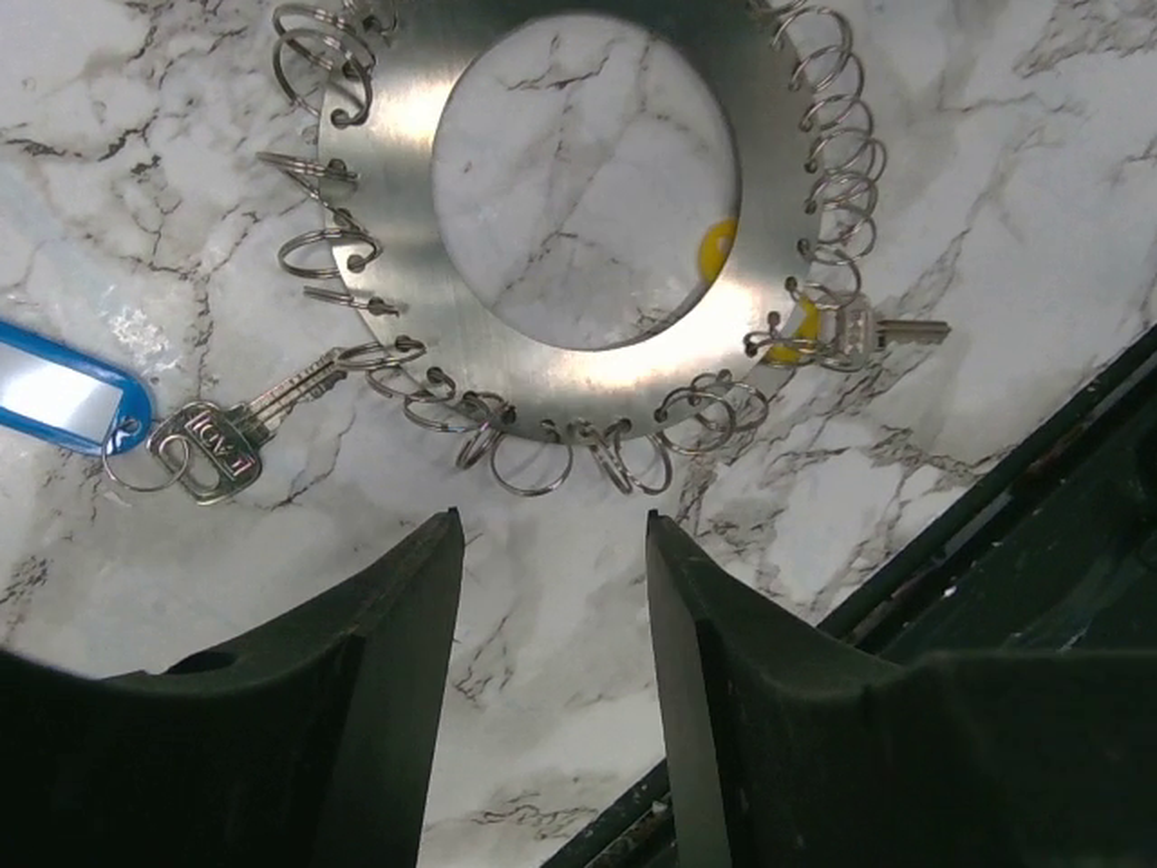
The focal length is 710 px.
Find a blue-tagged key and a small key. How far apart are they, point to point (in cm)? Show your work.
Blue-tagged key: at (62, 396), depth ≈ 16.2 cm
Small key: at (230, 434), depth ≈ 17.7 cm
Offset in the image plane ≈ 3.3 cm
Depth offset = 17.7 − 16.2 = 1.5 cm
Distance = √(offset in the image plane² + depth offset²) = √(3.3² + 1.5²) = 3.6 cm
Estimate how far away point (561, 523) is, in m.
0.210
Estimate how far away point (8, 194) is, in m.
0.154
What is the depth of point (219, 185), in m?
0.166
